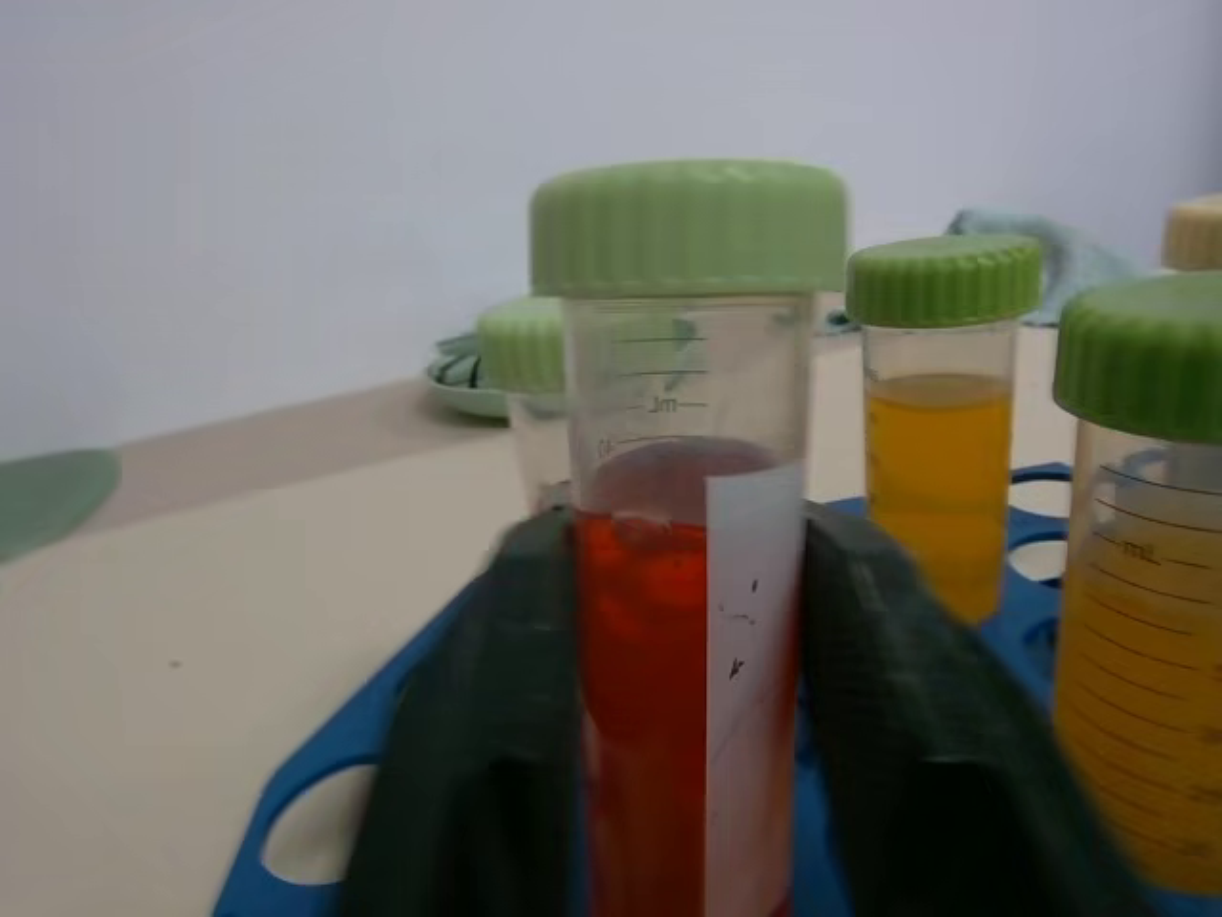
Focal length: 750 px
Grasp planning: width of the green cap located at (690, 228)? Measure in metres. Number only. 0.012
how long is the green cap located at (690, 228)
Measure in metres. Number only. 0.032
